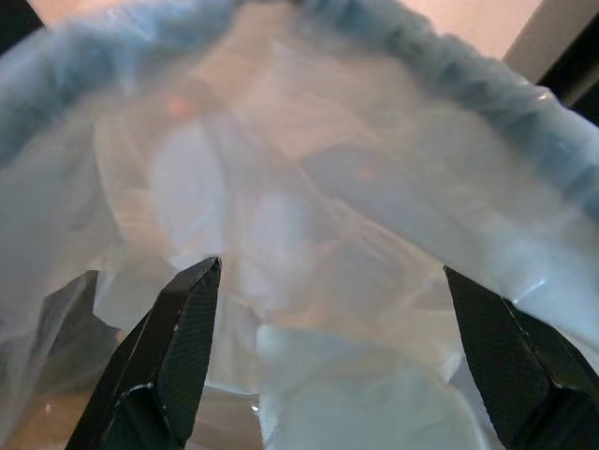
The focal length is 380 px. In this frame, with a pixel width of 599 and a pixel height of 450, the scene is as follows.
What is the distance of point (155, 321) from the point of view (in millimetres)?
80

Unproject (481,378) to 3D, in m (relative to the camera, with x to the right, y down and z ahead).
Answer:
(0.044, 0.039, 0.092)

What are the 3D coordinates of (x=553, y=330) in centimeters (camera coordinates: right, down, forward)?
(4.9, 2.2, 7.3)

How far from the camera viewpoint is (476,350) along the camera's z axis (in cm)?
9.3

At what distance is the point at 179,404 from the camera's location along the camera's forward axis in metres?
0.079

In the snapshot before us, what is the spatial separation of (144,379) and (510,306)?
74mm

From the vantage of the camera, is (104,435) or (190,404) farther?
(190,404)

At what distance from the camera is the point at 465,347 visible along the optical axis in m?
0.098

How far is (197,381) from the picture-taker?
0.091 m

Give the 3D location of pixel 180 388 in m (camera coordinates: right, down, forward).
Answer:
(-0.025, 0.036, 0.080)

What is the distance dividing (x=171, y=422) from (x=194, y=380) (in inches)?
0.55

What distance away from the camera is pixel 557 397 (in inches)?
2.72

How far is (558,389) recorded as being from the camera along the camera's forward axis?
7.5cm

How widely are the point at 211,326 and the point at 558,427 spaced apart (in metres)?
0.077

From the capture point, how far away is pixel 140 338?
2.97 inches

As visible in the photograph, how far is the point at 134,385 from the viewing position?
0.066 m

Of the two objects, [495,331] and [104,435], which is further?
[495,331]

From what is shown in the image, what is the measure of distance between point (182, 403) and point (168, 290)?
24 mm

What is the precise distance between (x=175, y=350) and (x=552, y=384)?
76mm

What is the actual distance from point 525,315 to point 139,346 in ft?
0.257
